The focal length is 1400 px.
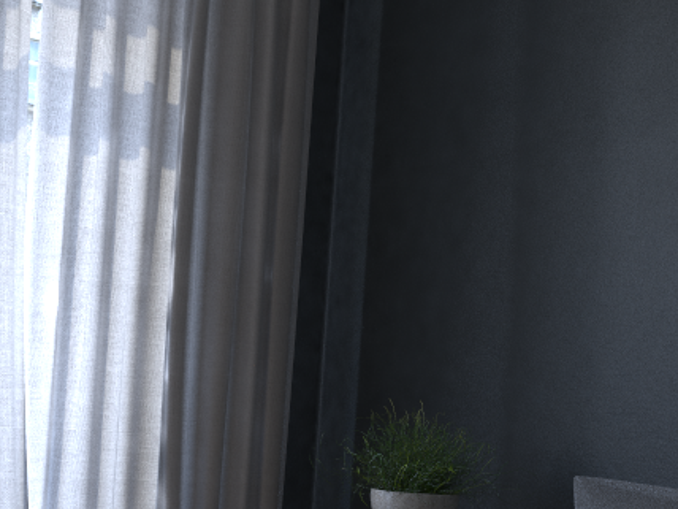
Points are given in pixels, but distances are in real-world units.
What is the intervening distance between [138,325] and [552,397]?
1.20 metres

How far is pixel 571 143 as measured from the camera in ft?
12.9

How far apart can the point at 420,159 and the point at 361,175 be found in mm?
287

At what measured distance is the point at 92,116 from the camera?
156 inches

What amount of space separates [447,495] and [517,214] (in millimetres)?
898

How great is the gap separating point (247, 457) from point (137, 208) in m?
0.81

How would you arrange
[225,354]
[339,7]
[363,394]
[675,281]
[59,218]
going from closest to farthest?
[675,281]
[59,218]
[225,354]
[363,394]
[339,7]

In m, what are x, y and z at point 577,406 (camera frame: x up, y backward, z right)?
(-0.41, -3.79, 0.65)

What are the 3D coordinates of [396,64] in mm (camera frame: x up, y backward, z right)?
(607, -4577, 186)

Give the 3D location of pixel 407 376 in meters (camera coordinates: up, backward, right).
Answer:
(-0.38, -4.35, 0.21)

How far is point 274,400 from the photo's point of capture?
4296 mm

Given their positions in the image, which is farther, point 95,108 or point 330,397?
point 330,397

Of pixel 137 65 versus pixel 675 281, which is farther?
pixel 137 65

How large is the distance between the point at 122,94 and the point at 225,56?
0.40 m

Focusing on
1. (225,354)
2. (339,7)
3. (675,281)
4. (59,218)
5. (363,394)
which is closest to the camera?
(675,281)

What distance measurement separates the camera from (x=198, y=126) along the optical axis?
13.7 ft

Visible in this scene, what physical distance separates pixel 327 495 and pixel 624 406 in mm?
1279

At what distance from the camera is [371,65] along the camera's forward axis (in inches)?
184

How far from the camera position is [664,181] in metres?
3.66

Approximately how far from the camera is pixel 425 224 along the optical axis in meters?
4.37

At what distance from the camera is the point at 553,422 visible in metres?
3.85

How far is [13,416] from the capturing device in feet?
12.3
